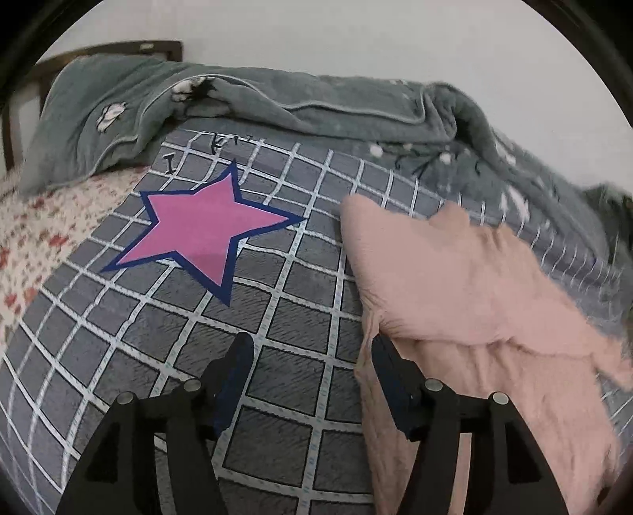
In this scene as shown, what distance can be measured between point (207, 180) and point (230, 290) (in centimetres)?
16.6

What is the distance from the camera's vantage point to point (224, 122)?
0.278 m

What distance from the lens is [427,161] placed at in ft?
1.000

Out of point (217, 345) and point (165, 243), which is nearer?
point (217, 345)

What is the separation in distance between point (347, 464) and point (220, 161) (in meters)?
0.305

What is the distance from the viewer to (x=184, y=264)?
0.165 meters

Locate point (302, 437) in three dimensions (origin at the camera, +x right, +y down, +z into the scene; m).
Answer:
(-0.005, 0.077, 0.098)

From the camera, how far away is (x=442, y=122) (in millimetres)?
288

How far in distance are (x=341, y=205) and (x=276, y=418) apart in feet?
0.598

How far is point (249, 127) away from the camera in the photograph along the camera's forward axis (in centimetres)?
27.9

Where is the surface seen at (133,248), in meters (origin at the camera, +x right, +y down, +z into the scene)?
(-0.155, -0.024, 0.168)

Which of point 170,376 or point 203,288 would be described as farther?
point 203,288

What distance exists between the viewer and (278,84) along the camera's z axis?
1.005 ft

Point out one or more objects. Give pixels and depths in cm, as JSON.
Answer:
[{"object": "rumpled grey-green fleece blanket", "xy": [237, 95], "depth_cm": 26.0}, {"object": "pink star", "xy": [206, 229], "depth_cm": 19.6}, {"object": "grey sheet", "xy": [190, 341], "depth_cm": 12.2}]

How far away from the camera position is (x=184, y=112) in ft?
0.893

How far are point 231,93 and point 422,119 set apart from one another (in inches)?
11.31

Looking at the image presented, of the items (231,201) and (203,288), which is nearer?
(203,288)

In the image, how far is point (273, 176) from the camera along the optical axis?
26.6 cm
